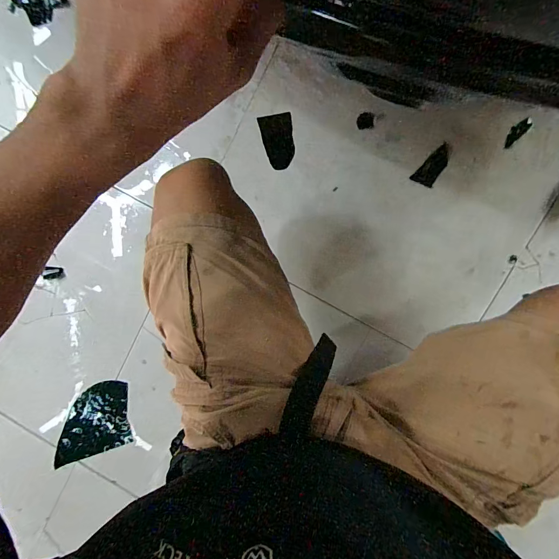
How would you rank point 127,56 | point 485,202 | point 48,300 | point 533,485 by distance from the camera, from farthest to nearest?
point 48,300, point 485,202, point 533,485, point 127,56

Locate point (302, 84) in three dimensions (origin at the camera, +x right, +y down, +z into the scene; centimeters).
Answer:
(4.6, -39.1, 67.8)

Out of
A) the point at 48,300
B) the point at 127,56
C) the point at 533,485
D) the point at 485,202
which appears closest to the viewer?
the point at 127,56

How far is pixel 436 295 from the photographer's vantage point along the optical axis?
0.662 metres

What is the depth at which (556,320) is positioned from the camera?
0.360 metres

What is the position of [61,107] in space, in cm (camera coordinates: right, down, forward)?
(-10.5, -8.3, 16.3)

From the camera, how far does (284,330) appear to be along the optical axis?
1.392 ft

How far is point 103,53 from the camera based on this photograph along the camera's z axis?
0.144 m

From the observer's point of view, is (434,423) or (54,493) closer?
(434,423)

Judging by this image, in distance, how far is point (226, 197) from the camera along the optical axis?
1.406ft

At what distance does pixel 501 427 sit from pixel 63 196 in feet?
1.416

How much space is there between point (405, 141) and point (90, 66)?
2.033ft

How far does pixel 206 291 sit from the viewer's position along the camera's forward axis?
39.1cm

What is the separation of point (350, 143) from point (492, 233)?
0.321 m

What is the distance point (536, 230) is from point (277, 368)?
0.570m

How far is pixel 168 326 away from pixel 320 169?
0.446 meters

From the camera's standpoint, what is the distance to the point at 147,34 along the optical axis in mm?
132

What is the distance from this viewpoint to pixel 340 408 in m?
0.365

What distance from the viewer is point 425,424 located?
0.384 m

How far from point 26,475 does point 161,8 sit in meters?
0.971

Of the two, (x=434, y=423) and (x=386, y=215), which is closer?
(x=434, y=423)

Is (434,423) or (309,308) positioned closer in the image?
(434,423)

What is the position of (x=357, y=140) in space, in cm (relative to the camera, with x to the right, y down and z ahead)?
(15.3, -27.3, 66.4)
